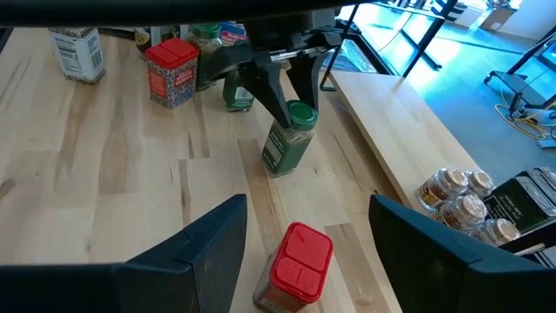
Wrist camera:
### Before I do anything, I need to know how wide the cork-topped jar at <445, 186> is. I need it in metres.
around 0.036 m

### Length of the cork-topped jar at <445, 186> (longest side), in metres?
around 0.068 m

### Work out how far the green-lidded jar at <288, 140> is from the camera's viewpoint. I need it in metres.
around 0.350 m

